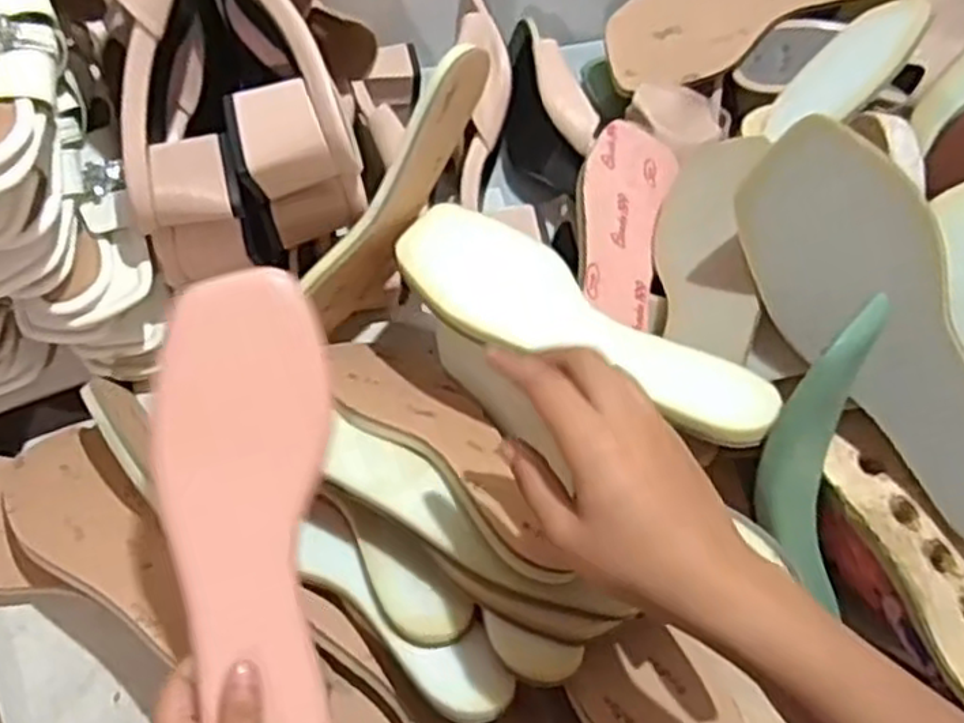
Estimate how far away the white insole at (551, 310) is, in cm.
48.0
